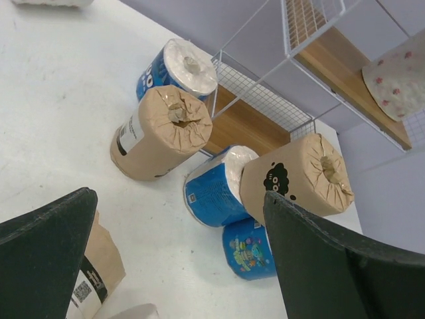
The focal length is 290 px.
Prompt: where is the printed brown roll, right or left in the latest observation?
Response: right

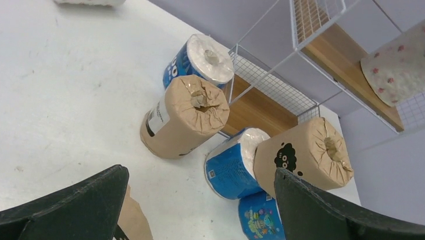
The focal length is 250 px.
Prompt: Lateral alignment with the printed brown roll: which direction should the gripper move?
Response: right

